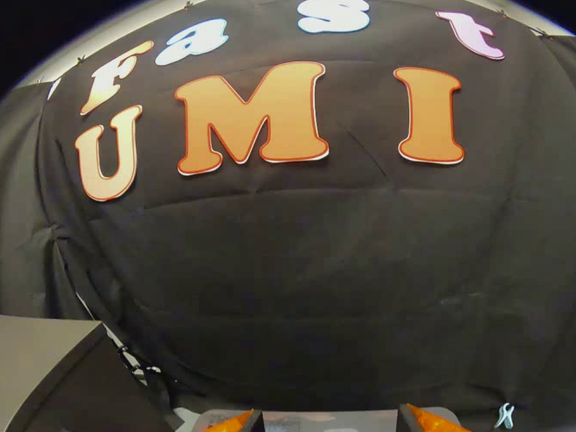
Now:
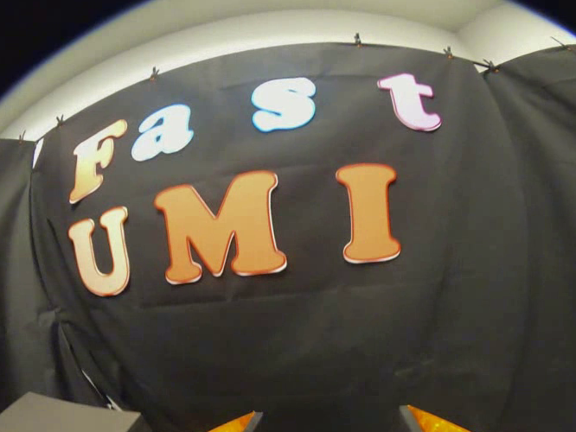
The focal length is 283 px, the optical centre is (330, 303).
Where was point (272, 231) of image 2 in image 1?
[314, 117]
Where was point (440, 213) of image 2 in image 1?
[506, 129]
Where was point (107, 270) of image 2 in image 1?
[111, 171]
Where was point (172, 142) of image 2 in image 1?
[203, 46]
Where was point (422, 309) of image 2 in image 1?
[480, 229]
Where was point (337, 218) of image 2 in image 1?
[393, 113]
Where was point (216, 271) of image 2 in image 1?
[240, 159]
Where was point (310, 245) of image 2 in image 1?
[359, 136]
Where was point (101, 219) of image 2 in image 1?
[112, 121]
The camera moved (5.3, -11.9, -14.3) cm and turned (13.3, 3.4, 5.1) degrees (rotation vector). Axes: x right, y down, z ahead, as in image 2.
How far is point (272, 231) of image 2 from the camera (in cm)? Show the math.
Same point in image 1: (314, 117)
Lens distortion: too large to triangulate
Depth by eye: about 75.5 cm
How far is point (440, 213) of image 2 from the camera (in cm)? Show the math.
Same point in image 1: (506, 129)
Lens distortion: too large to triangulate
Depth by eye: about 76.5 cm
